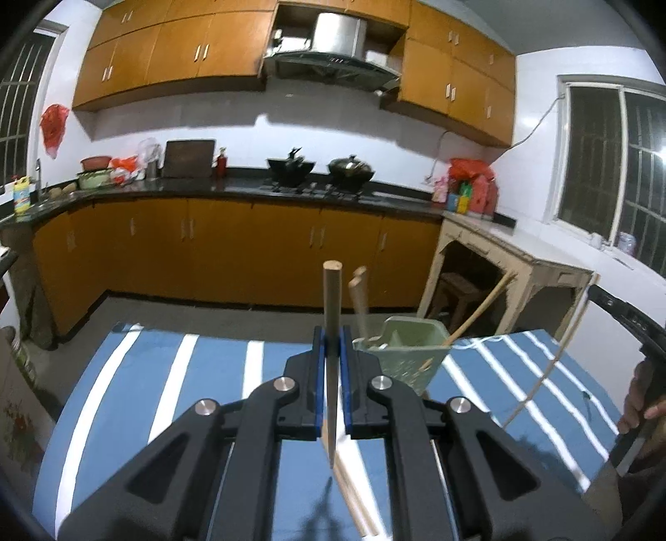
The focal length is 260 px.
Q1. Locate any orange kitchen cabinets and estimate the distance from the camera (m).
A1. (250, 246), 1.41 metres

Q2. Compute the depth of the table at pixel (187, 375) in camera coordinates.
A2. 0.35 metres.

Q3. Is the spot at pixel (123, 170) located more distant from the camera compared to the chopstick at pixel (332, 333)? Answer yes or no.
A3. Yes.

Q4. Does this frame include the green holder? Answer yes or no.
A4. Yes.

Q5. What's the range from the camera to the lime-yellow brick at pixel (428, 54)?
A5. Lime-yellow brick not found.

